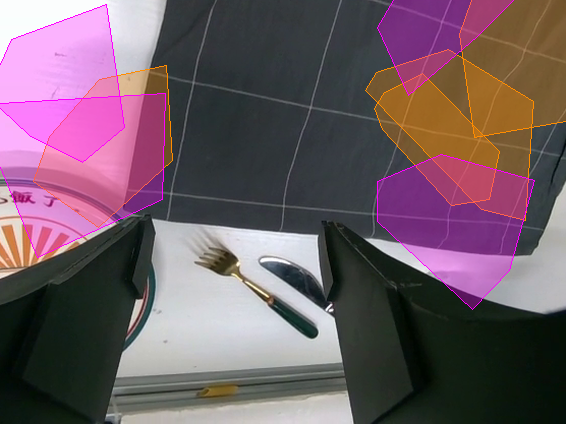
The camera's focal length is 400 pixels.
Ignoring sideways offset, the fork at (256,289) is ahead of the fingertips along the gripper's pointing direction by 3.4 inches.
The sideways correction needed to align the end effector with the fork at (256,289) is 0.5 inches right.
